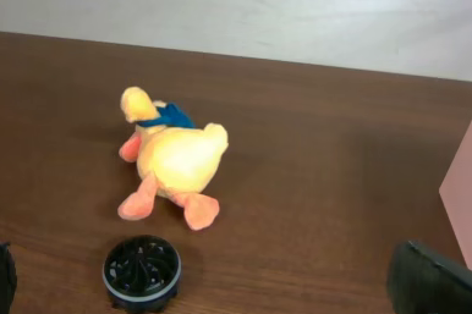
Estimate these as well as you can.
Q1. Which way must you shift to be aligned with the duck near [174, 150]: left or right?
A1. Left.

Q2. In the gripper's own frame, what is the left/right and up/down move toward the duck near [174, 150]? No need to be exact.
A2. 2 cm left, 9 cm down.

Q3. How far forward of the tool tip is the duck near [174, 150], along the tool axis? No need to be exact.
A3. 21 cm.

